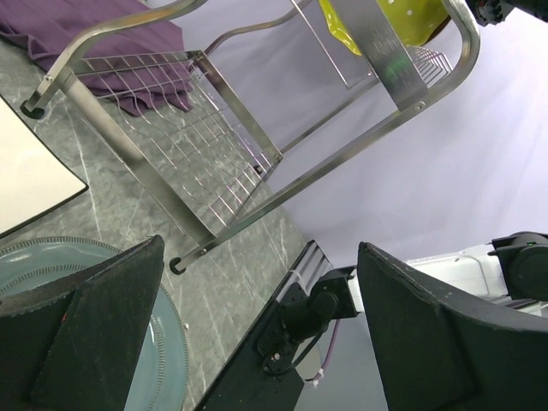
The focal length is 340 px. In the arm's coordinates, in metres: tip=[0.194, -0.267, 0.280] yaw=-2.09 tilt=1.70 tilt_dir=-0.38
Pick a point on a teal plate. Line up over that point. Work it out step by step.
Teal plate: pixel (32, 263)
Going straight down, the gripper lands at: (14, 399)
Error right in the picture ~ -0.050 m, after correcting for the viewing angle (in raw pixels, the point is right of the landing spot)
Error up in the picture ~ 0.086 m
Picture right, in the arm's axes = (cos(yaw), sin(yaw)) = (cos(-2.09), sin(-2.09)) = (-0.496, -0.868)
Picture up, in the arm's axes = (-sin(yaw), cos(yaw)) = (0.868, -0.496)
Move = error right * picture right + error up * picture up = -0.050 * (-0.496, -0.868) + 0.086 * (0.868, -0.496) = (0.099, 0.001) m
New position = tip + move = (0.194, -0.267) + (0.099, 0.001) = (0.293, -0.266) m
Length of the move = sqrt(0.099**2 + 0.001**2) = 0.099 m
Lined up before the move (within 0.02 m)? 0.099 >= 0.02, so no
